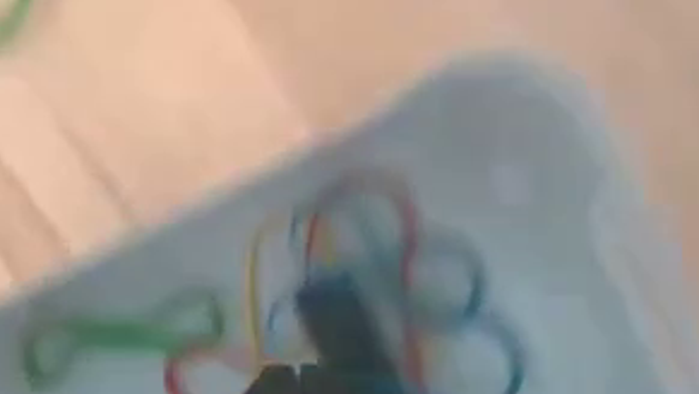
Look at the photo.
Q: i need the depth for the point at <524, 332>
I need it in inches.
A: 9.6
Q: How far from the camera would you say the point at <229, 37> is, in inches?
A: 9.8
Q: So how far away from us is the point at <49, 385> in this picture, in inches?
A: 10.1
